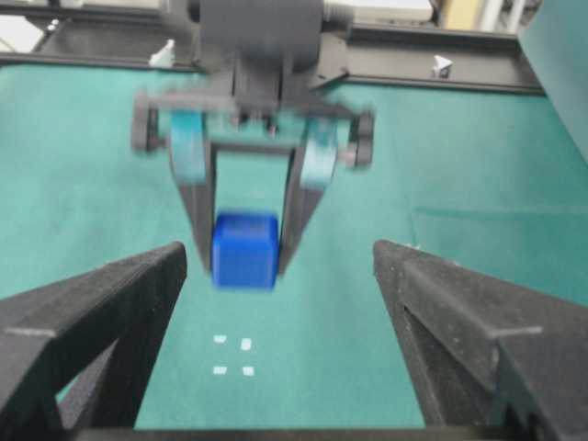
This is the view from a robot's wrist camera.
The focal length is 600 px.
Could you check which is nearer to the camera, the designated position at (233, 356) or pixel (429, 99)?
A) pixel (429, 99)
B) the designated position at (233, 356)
B
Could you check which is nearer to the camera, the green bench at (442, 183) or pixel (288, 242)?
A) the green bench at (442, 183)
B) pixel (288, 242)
B
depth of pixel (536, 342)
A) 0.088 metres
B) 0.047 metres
A
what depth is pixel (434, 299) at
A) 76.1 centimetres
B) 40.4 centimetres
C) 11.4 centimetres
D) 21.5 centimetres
C
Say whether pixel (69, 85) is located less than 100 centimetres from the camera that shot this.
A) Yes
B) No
A
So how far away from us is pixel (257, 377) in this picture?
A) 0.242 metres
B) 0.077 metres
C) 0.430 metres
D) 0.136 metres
C
